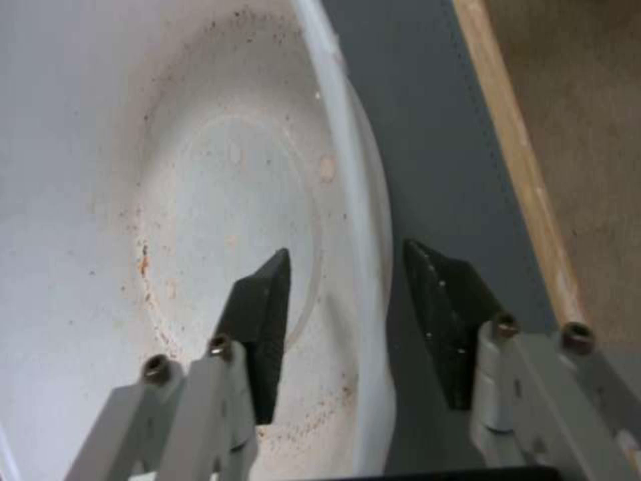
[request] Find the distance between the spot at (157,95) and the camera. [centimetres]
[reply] 19.4 centimetres or so.
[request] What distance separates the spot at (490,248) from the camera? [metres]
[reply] Close to 0.170 metres.
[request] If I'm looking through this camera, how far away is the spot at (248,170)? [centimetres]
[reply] Roughly 18.8 centimetres.
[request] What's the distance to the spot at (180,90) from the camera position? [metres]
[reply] It's about 0.194 metres away.
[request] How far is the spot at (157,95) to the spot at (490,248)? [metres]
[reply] Estimated: 0.200 metres.
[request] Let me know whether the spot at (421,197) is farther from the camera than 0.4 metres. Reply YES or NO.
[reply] NO.
